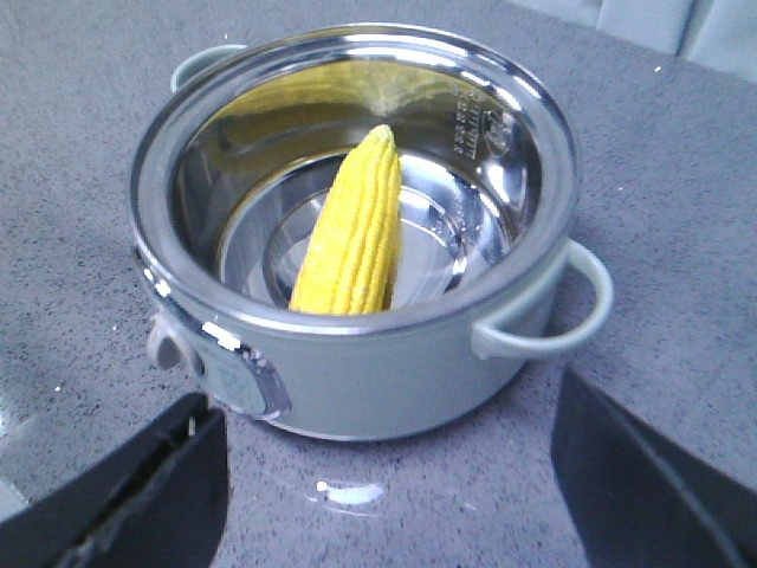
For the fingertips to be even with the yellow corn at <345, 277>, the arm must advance 19.2 cm.
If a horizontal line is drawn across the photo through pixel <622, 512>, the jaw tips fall above it.
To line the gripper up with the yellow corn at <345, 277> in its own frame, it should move 2.0 cm to the left and 4.2 cm down.
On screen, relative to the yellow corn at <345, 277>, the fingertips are lower.
